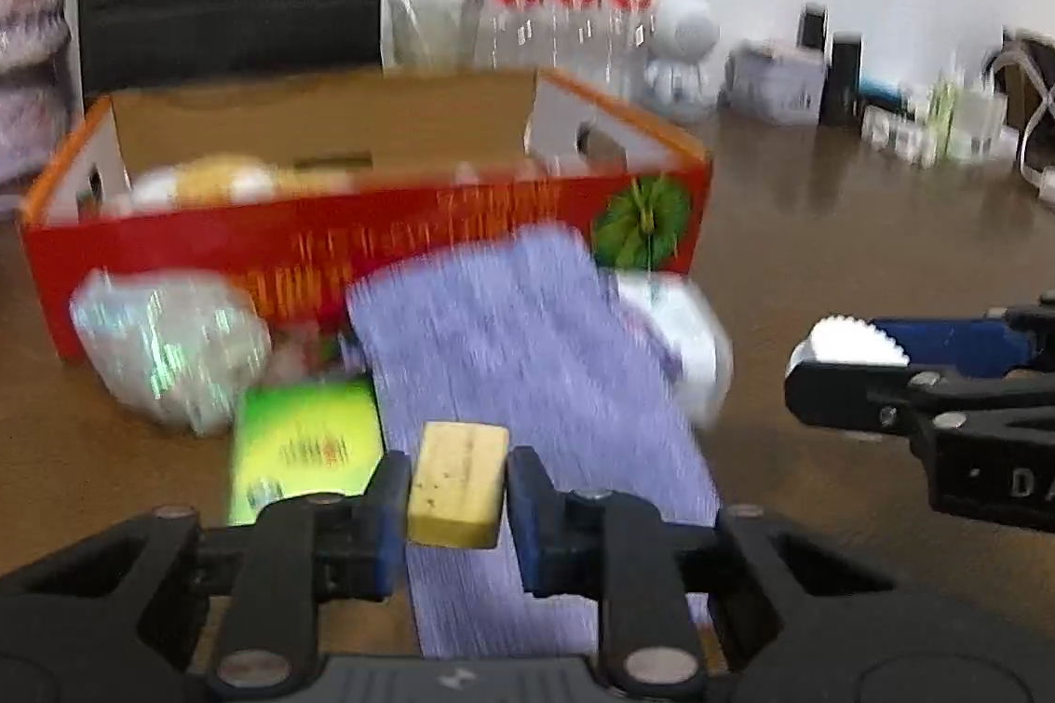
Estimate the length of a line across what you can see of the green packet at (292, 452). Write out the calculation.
True span ~ 4.9 cm
Endpoints: (232, 458), (383, 444)
Span in pixels = sqrt((383 - 232)**2 + (458 - 444)**2) = 152 px
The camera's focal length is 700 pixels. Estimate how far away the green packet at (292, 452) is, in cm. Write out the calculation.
Distance = focal length * true span / span in pixels = 700 * 4.9 / 152 = 22.6 cm
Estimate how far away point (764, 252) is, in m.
0.414
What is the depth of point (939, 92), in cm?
64.6
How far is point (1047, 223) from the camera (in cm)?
51.8
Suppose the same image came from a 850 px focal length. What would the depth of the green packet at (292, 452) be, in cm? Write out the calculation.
Distance = focal length * true span / span in pixels = 850 * 4.9 / 152 = 27.4 cm
